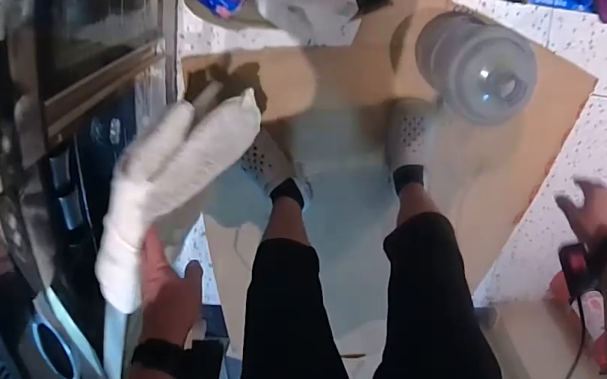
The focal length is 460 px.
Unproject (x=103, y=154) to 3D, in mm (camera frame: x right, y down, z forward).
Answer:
(-427, -65, 912)

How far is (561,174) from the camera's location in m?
1.140

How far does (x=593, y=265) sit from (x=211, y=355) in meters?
0.464

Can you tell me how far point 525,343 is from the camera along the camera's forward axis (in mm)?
1209

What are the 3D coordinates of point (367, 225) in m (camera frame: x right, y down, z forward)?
(0.170, 0.098, 1.228)

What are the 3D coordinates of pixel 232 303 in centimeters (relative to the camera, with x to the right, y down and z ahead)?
(-21.7, 34.3, 134.2)

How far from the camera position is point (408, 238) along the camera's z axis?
83.1cm

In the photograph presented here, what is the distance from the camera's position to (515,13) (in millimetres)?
968

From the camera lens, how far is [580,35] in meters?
0.970

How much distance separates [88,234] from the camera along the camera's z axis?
80.6 cm

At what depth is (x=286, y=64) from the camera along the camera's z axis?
3.444ft

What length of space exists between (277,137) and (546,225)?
815mm

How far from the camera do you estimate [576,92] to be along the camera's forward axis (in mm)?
1039

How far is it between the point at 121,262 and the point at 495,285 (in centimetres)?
113.8

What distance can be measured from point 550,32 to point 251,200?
880 mm

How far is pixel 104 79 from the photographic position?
0.643 meters
